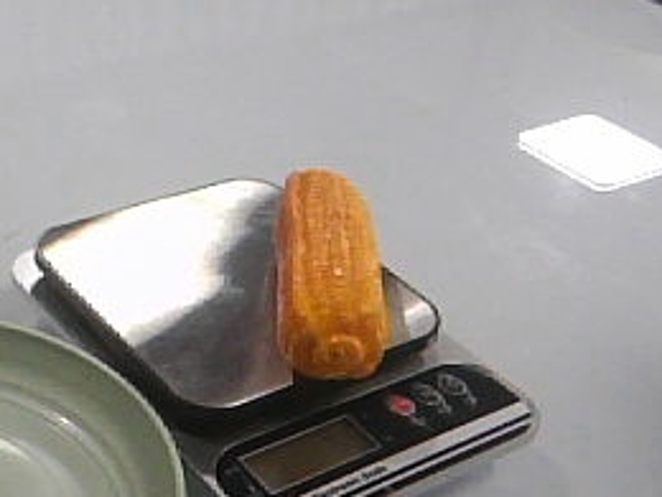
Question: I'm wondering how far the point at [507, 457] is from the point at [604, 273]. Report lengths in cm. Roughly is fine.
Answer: Approx. 17 centimetres

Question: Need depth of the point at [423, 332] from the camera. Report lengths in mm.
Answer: Approx. 529 millimetres

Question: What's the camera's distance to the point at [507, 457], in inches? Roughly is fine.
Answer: Approx. 21 inches

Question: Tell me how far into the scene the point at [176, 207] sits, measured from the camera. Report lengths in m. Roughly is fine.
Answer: Approx. 0.58 metres

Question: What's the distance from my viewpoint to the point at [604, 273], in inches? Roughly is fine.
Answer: Approx. 26 inches

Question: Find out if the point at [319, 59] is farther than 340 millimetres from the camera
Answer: Yes

